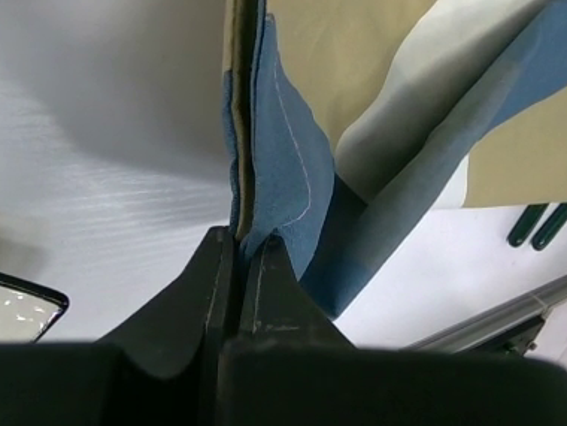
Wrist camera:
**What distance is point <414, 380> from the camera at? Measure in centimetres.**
roughly 3.4 cm

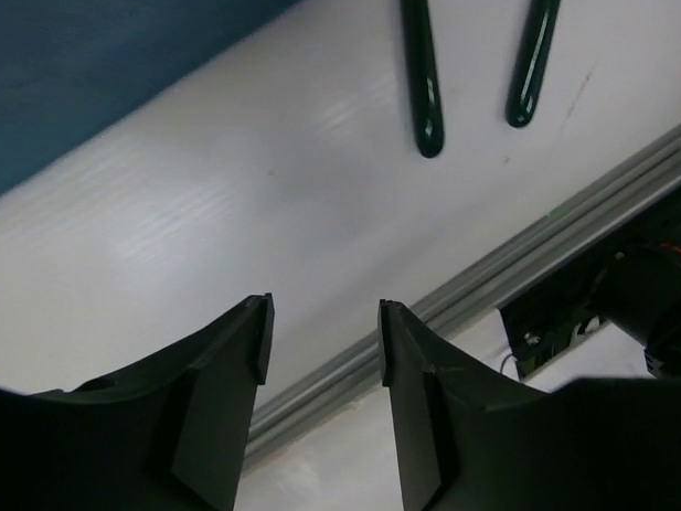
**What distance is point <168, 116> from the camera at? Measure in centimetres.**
roughly 17.6 cm

